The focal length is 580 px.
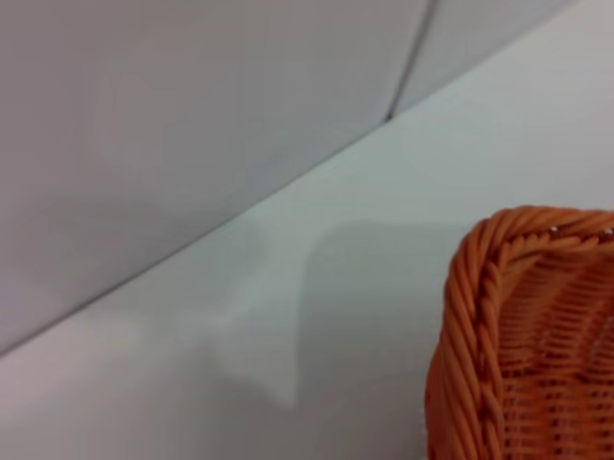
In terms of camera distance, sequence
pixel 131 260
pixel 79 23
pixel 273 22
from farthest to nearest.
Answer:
pixel 131 260
pixel 273 22
pixel 79 23

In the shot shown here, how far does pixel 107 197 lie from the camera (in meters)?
0.213

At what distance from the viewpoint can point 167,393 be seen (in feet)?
0.864

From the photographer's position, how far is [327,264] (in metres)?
0.293

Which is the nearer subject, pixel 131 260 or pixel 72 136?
pixel 72 136

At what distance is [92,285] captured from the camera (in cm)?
26.2

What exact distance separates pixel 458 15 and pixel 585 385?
0.585ft

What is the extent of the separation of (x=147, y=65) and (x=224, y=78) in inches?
1.36

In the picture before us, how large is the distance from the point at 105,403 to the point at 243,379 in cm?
6.1

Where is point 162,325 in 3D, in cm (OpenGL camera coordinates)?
(-6.5, -4.4, -27.5)

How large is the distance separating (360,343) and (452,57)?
16.1cm

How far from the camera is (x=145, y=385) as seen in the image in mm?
264

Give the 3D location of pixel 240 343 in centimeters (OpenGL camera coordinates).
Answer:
(-2.8, -5.2, -27.5)

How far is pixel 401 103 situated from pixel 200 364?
17.4 centimetres

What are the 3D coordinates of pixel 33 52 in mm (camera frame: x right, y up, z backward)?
(-65, 44, -143)

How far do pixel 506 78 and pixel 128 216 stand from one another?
0.236m

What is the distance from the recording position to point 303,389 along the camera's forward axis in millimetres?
269

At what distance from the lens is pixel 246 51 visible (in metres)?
0.197

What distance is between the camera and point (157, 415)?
0.259 meters

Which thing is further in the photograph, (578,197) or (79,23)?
(578,197)

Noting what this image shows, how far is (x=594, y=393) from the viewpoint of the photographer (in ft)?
0.827

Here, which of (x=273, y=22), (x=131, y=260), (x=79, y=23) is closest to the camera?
(x=79, y=23)

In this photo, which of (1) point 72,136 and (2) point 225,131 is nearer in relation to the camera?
(1) point 72,136
